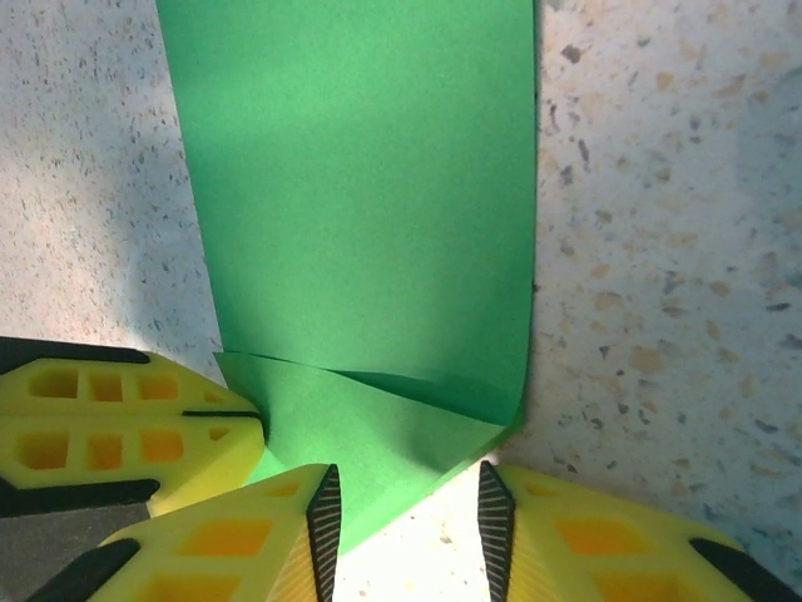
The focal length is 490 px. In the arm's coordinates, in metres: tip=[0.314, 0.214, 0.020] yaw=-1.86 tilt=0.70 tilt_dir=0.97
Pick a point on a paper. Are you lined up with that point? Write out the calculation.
Paper: pixel (376, 452)
Spot straight below the gripper: (441, 464)
Gap right in the image: about -0.019 m
Gap up in the image: about -0.004 m
Image right, in the arm's axes = (cos(yaw), sin(yaw)) = (cos(-1.86), sin(-1.86)) = (-0.285, -0.958)
Image up, in the arm's axes = (-sin(yaw), cos(yaw)) = (0.958, -0.285)
Move = gap right * image right + gap up * image up = -0.019 * (-0.285, -0.958) + (-0.004) * (0.958, -0.285) = (0.002, 0.019) m
Target = tip + move = (0.314, 0.214) + (0.002, 0.019) = (0.316, 0.233) m
Length of the move = sqrt(0.002^2 + 0.019^2) = 0.019 m
Lined up (within 0.02 m)? 0.019 < 0.02, so yes
